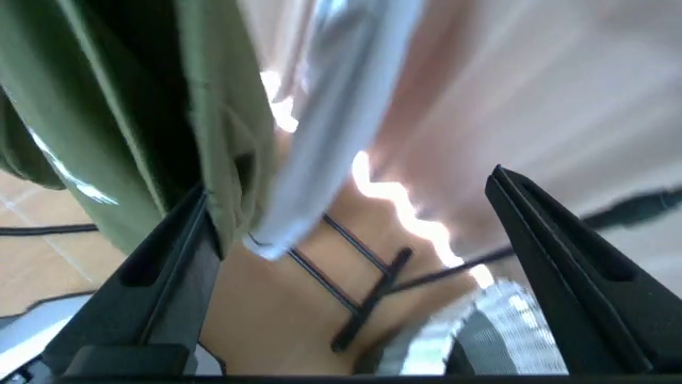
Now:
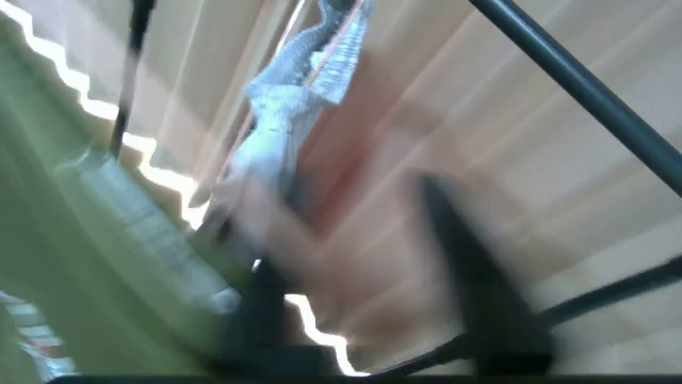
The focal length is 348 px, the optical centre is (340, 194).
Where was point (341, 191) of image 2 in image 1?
[442, 57]
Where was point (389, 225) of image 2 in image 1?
[504, 92]
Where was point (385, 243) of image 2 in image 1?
[497, 116]
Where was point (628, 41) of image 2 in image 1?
out of view
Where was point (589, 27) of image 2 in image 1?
out of view
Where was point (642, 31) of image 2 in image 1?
out of view
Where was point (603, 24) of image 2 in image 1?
out of view
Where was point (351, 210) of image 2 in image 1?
[454, 80]
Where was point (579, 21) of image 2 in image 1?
out of view
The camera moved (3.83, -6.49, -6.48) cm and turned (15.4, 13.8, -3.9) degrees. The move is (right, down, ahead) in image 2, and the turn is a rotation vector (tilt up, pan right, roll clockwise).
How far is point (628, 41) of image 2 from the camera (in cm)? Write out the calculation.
Match in image 1: out of view, so can't triangulate
Estimated depth ~ 46.6 cm
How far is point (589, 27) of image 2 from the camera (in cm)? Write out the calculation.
Match in image 1: out of view, so can't triangulate
Estimated depth ~ 48.0 cm
